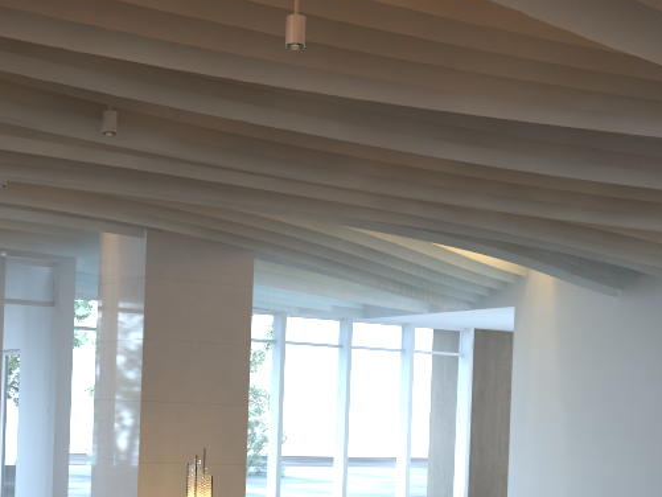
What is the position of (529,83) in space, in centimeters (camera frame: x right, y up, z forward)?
(108, 89, 671)

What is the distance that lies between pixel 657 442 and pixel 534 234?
17.7 feet

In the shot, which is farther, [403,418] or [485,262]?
[403,418]

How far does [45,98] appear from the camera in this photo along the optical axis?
7.07m

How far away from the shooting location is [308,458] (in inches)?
797

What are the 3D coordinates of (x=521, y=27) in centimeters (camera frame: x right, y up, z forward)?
(98, 112, 635)

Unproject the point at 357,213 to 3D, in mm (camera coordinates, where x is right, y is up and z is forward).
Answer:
(222, 289, 10204)

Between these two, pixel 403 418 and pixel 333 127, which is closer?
pixel 333 127

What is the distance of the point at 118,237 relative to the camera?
40.8ft

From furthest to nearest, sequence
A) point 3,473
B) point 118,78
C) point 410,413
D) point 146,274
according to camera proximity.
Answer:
point 410,413
point 3,473
point 146,274
point 118,78

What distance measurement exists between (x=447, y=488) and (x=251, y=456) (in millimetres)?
4307

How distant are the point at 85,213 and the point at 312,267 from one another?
14.0ft

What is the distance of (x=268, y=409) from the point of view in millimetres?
19894

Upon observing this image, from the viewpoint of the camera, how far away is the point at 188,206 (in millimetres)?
11077

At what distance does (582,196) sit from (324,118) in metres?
3.37

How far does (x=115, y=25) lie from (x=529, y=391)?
12625 mm

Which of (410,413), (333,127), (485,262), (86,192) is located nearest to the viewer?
(333,127)

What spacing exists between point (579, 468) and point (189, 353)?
22.2 feet

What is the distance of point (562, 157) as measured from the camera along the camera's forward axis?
8.13 m

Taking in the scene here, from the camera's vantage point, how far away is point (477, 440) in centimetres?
2205

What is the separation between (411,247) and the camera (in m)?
14.4

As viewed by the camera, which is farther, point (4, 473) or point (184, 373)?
point (4, 473)

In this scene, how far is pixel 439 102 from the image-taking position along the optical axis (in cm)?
659
